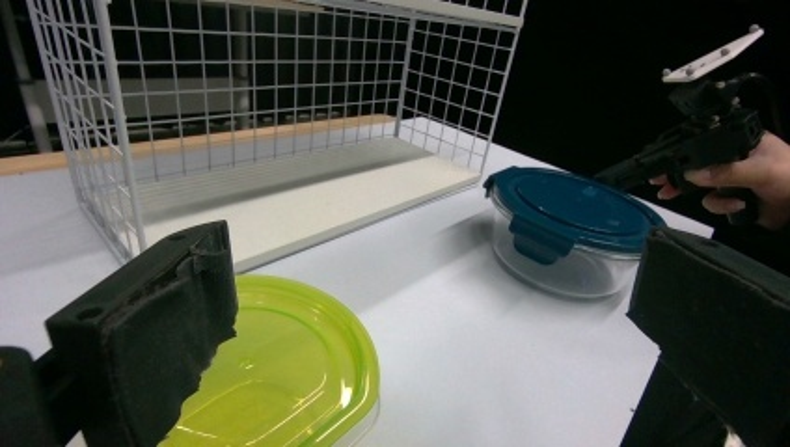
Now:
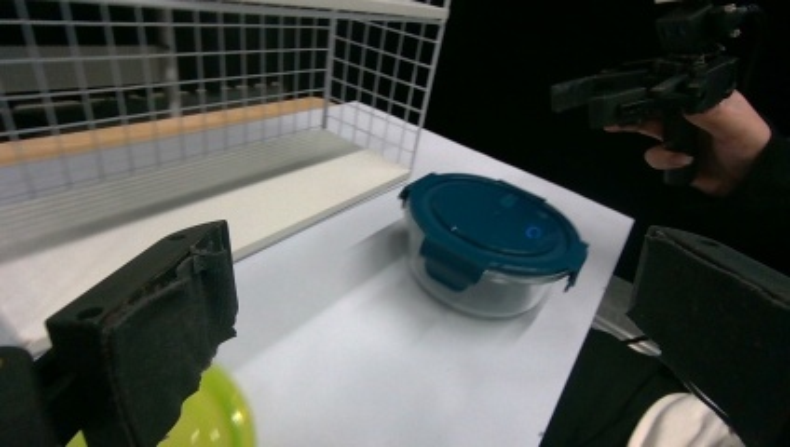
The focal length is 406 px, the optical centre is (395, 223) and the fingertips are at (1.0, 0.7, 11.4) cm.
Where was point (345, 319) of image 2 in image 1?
[434, 292]
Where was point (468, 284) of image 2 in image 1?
[558, 256]
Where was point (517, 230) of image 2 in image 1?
[601, 213]
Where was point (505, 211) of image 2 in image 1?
[588, 198]
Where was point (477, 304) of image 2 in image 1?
[563, 285]
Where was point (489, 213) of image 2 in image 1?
[572, 199]
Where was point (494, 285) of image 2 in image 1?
[582, 261]
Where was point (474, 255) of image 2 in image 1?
[563, 230]
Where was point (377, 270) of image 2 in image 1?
[461, 253]
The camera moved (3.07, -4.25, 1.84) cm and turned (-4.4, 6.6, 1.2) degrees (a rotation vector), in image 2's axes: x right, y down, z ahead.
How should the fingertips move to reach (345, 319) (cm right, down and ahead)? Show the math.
In image 1: (434, 292)
Lens distortion: small
Corrected for the turn = (434, 292) rotated by (4.4, -6.6, -1.2) degrees = (388, 260)
Parallax in y = 260 - 319 = -59 px
Pixels from centre = 260 - 223 = 37 px
Depth = (focal length * move down - pixels from centre * move ahead) / parallax = (406 * (-4.25) - 37 * 1.84) / (-59) = (-1725.5 - 68.08) / (-59) = -1793.58 / (-59) = 30.4 cm
Right of the camera = (x - centre x) * depth / focal length = (345 - 395) * 30.4 / 406 = -3.7 cm
Down from the camera = (y - centre y) * depth / focal length = (319 - 223) * 30.4 / 406 = 7.2 cm
Offset = (right, down, depth) - fingertips = (-3.7, 7.2, 30.4) - (1.0, 0.7, 11.4) = (-4.7, 6.5, 19.0) cm
If I closed now, would that point be between the fingertips? no
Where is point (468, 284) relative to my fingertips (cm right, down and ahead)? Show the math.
In image 1: (558, 256)
Lens distortion: small
Corrected for the turn = (558, 256) rotated by (4.4, -6.6, -1.2) degrees = (506, 221)
Parallax in y = 221 - 284 = -63 px
Pixels from centre = 221 - 223 = -2 px
Depth = (focal length * move down - pixels from centre * move ahead) / parallax = (406 * (-4.25) - (-2) * 1.84) / (-63) = (-1725.5 - (-3.68)) / (-63) = -1721.82 / (-63) = 27.3 cm
Right of the camera = (x - centre x) * depth / focal length = (468 - 395) * 27.3 / 406 = 4.9 cm
Down from the camera = (y - centre y) * depth / focal length = (284 - 223) * 27.3 / 406 = 4.1 cm
Offset = (right, down, depth) - fingertips = (4.9, 4.1, 27.3) - (1.0, 0.7, 11.4) = (3.9, 3.4, 15.9) cm
If I closed now, would that point be between the fingertips? no
